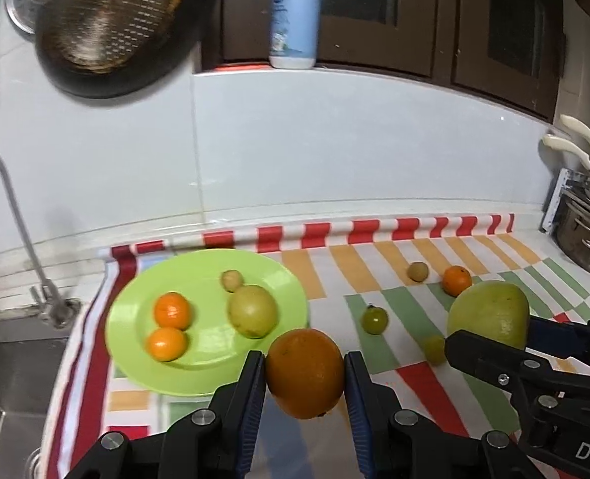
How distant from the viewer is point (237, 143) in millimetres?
378

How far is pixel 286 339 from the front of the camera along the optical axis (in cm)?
11.1

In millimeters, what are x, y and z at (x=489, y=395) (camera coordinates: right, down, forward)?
(190, 145, 228)

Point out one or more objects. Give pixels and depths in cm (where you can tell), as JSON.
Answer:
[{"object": "pan", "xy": [106, 25]}, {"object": "green plate", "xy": [207, 373], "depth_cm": 24.7}, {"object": "small tan fruit", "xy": [231, 281]}, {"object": "yellow-green fruit", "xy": [252, 311], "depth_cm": 27.6}, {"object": "soap bottle", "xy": [295, 15], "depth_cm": 31.1}]

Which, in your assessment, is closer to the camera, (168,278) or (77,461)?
(77,461)

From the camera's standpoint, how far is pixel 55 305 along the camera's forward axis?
305mm

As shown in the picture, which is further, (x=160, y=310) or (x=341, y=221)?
(x=341, y=221)

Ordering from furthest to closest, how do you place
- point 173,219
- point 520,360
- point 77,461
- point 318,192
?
point 318,192, point 173,219, point 77,461, point 520,360

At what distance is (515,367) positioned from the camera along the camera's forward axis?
0.09 meters

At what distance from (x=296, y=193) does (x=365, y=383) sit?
35.9 centimetres

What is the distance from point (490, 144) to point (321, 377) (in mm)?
534

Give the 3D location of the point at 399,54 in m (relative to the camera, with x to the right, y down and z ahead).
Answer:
(0.163, -0.305, 0.415)

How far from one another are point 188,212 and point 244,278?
12.8cm

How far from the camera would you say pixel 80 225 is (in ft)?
1.22

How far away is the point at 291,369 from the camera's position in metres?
0.10

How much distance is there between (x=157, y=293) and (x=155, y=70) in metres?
0.26

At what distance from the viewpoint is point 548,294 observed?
0.36 meters

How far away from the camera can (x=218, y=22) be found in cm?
34.3
